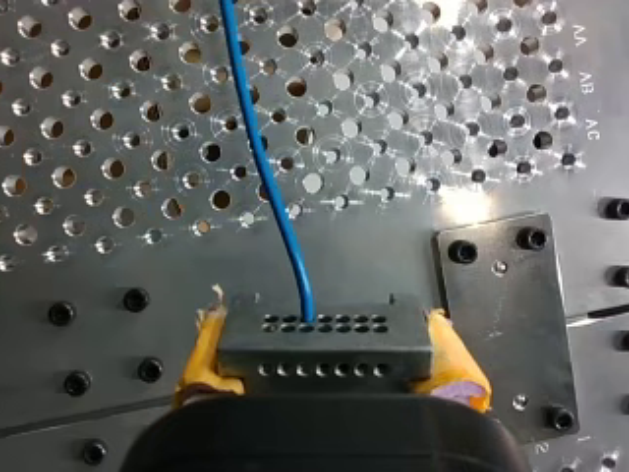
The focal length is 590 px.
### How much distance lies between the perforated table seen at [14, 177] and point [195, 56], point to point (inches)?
Approx. 3.5 in.

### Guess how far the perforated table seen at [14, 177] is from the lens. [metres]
Approx. 0.243 m.

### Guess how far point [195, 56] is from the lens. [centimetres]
Approx. 24.6 cm.

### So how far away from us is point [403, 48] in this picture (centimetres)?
Approx. 25.0 cm.

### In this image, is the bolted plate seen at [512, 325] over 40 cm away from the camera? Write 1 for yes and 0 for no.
0

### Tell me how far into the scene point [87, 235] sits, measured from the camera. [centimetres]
Approx. 24.6 cm.

